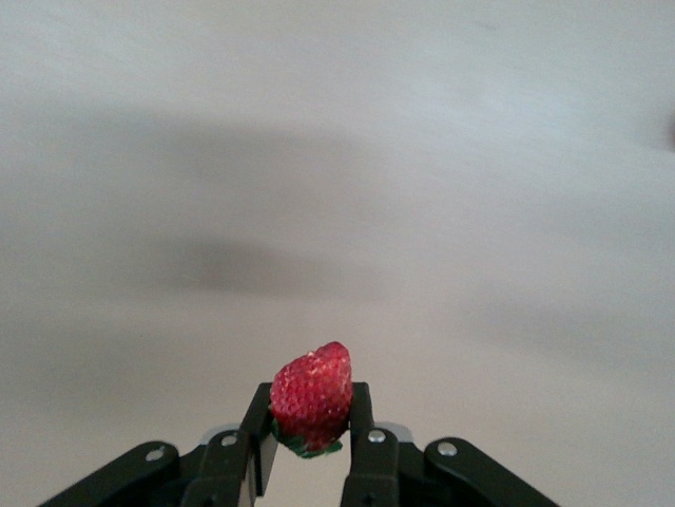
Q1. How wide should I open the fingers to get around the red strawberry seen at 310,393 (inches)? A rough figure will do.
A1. It measures about 1 inch.

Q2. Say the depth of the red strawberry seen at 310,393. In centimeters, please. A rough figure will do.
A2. Its depth is about 13 centimeters.

